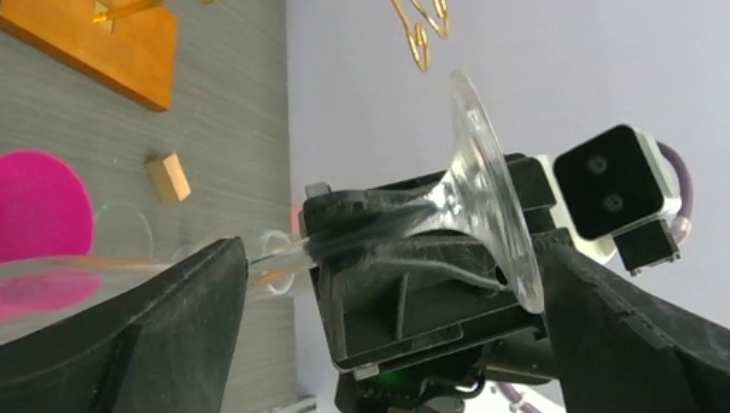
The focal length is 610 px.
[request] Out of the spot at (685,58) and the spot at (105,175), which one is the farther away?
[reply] The spot at (685,58) is the more distant one.
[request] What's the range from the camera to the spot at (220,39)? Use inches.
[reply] That's 33.3 inches.
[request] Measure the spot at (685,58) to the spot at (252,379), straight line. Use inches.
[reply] Roughly 29.2 inches.
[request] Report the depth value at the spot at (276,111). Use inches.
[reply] About 38.4 inches.
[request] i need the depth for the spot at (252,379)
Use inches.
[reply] It's about 32.8 inches away.
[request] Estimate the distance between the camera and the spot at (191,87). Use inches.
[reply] It's roughly 30.4 inches from the lens.
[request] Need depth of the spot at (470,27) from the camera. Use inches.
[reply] Maybe 37.5 inches.
